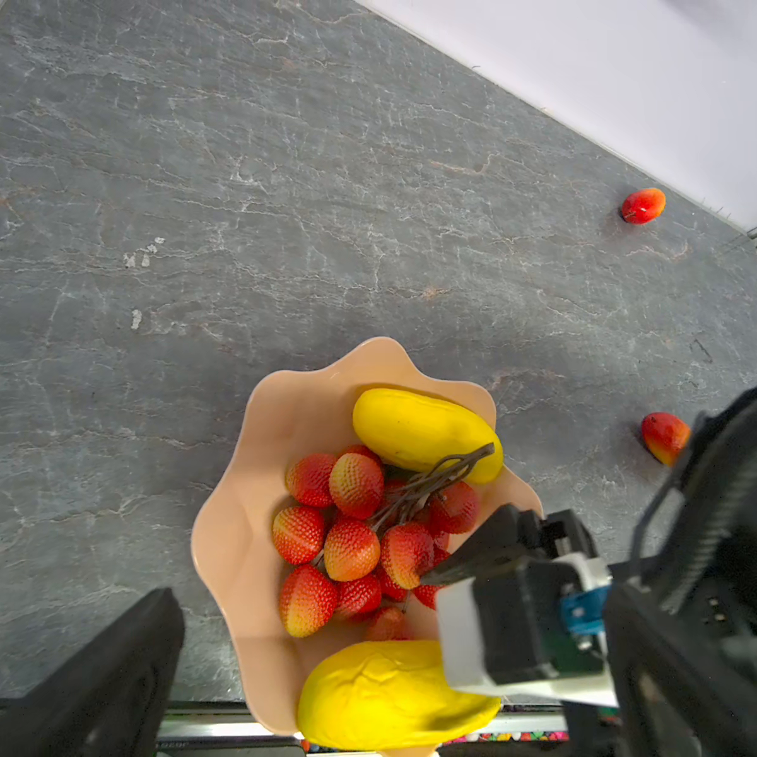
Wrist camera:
Still short of the peach scalloped plastic bowl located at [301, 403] after the jaws advance 36 cm straight ahead? Reply YES or NO.
Answer: NO
Identify whether the yellow fruit located at [414, 429] is left or right of the gripper in the image. Answer in a sentence.
Answer: For alignment with the yellow fruit located at [414, 429], the direction of travel is right.
Which direction and how far sideways to align the fingertips with the peach scalloped plastic bowl? A rough figure will do. Answer in a sentence.
Answer: With respect to the gripper tips, the lateral displacement of the peach scalloped plastic bowl is 6 cm left.
How deep is the yellow fruit located at [414, 429] relative to the fingertips, in the gripper's pointing direction? A rough figure will do. Answer in a sentence.
Answer: The axial distance from the jaws to the yellow fruit located at [414, 429] is 20 cm.
